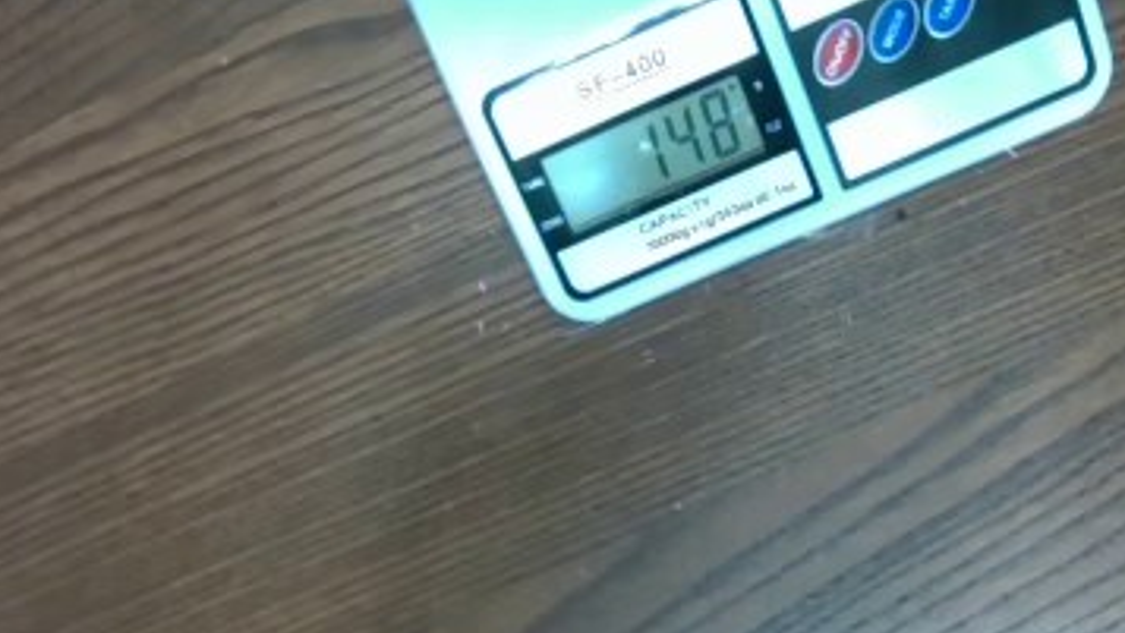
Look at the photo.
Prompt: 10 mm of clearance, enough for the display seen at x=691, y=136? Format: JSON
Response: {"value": false}

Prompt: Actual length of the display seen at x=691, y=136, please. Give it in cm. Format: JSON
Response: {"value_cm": 5.2}

